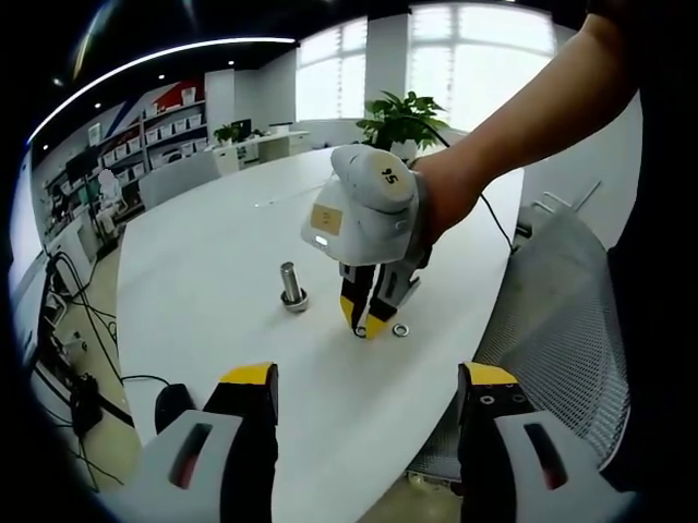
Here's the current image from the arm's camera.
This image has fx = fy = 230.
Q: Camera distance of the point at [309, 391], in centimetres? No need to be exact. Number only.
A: 21
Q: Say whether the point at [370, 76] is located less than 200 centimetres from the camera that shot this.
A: No.
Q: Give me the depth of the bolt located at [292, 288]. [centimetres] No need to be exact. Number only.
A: 28
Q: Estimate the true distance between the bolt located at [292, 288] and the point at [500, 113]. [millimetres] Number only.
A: 301
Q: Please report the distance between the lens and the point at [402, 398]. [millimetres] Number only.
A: 207
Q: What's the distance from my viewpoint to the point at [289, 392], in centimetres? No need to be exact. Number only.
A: 21
